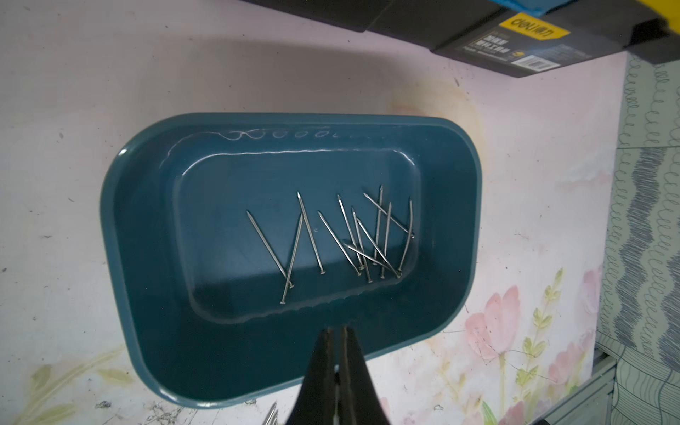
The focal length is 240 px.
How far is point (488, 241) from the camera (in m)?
0.30
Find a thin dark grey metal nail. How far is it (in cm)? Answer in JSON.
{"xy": [301, 213], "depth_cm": 20.9}
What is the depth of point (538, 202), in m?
0.32
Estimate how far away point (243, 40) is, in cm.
17.5
